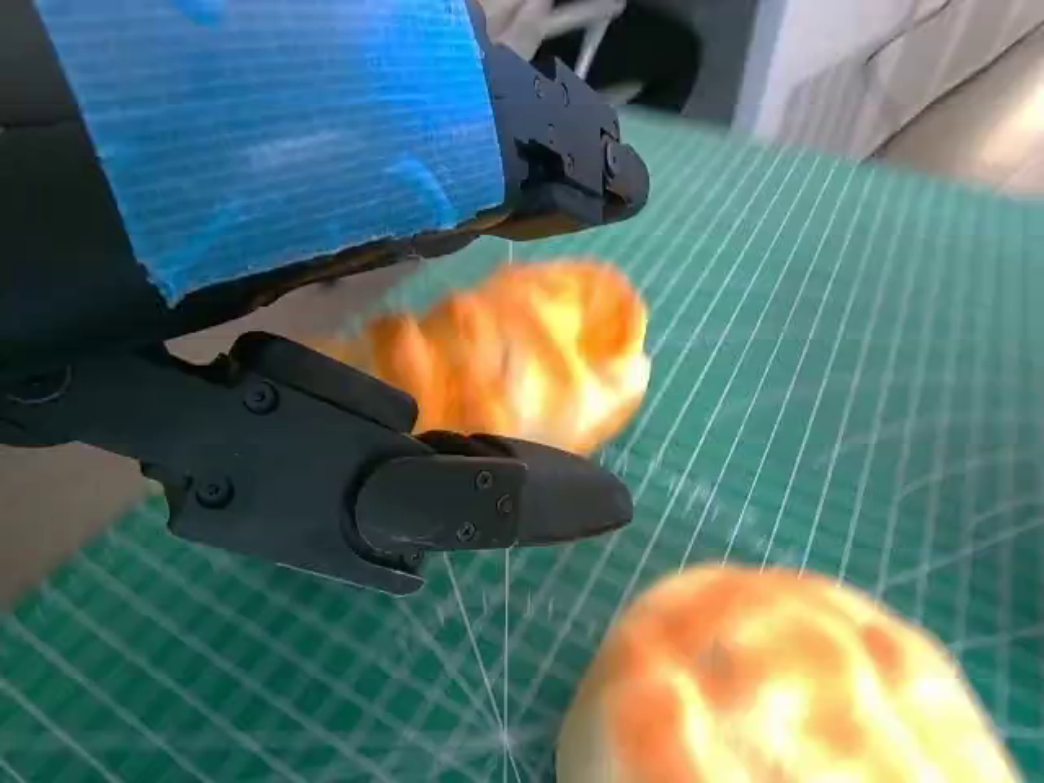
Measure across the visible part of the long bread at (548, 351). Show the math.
Actual size ~ 8.1 cm
Endpoints: (367, 324), (649, 367)
Apparent size = sqrt((649 - 367)**2 + (367 - 324)**2) = 285 px
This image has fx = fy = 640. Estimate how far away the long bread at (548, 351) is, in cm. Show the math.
Distance = focal length * actual size / apparent size = 640 * 8.1 / 285 = 18.2 cm
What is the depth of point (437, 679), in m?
0.144
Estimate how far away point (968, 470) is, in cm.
18.9
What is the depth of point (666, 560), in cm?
16.7
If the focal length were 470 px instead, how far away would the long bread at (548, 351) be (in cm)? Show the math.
Distance = focal length * actual size / apparent size = 470 * 8.1 / 285 = 13.4 cm
